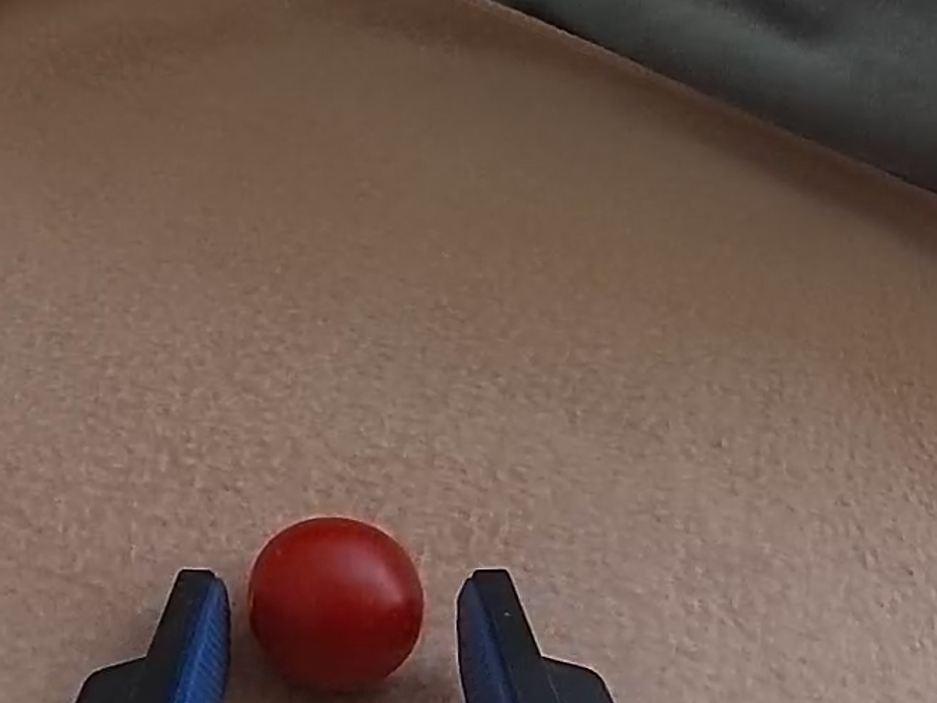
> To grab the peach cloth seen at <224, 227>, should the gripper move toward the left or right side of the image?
left
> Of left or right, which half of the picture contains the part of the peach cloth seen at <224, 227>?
left
